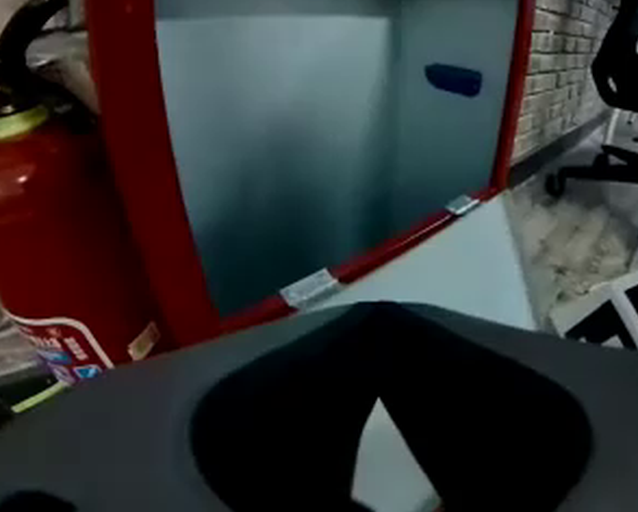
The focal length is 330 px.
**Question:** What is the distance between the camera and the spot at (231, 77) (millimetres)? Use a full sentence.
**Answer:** Looking through the camera, the spot at (231, 77) is about 280 mm away.

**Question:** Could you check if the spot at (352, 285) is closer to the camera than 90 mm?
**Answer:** no

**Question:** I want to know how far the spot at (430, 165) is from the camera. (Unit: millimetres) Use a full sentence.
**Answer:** The distance from the camera to the spot at (430, 165) is 406 mm.

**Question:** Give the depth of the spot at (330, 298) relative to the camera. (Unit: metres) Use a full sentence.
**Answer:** Measured from the camera, the spot at (330, 298) is 0.219 m away.

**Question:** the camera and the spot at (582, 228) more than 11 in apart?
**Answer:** yes

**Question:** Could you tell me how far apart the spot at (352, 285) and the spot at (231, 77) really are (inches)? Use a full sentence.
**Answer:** The direct distance between the spot at (352, 285) and the spot at (231, 77) works out to 8.8 in.

